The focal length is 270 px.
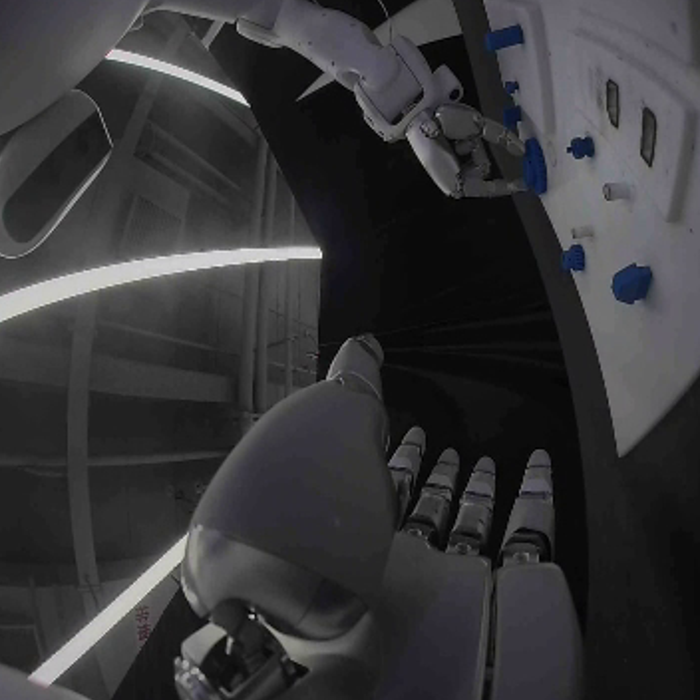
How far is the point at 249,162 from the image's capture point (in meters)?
2.851

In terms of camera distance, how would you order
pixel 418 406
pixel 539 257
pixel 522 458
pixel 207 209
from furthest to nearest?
pixel 207 209, pixel 418 406, pixel 522 458, pixel 539 257

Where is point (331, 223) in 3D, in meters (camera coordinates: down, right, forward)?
(-0.655, -0.120, 1.699)

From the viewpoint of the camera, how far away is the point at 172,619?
62.9 cm

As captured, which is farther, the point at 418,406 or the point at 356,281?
the point at 356,281

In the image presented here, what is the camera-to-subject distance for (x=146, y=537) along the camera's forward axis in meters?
1.768

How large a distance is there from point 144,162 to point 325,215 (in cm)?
172.8

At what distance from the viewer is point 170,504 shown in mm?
2002

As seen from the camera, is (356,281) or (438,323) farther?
(356,281)

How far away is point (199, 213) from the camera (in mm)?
2294

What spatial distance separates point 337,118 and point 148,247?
5.559 feet

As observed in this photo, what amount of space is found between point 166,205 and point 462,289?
94.02 inches

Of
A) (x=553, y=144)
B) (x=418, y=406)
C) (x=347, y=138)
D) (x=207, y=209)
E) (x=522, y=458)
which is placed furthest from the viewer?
(x=207, y=209)

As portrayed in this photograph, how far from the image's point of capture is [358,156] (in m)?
1.332

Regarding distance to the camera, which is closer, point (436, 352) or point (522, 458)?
point (522, 458)

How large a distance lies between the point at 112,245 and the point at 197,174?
1.101 metres

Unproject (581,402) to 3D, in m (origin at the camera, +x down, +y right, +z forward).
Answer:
(0.049, 0.292, 0.267)

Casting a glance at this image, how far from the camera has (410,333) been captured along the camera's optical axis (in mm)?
1207

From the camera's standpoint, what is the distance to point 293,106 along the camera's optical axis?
1.280m

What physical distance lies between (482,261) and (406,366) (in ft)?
1.669

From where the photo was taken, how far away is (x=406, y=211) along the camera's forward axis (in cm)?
141.8

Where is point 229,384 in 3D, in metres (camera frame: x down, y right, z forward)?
(0.230, -1.032, 2.201)

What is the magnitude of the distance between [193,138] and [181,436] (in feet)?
7.646
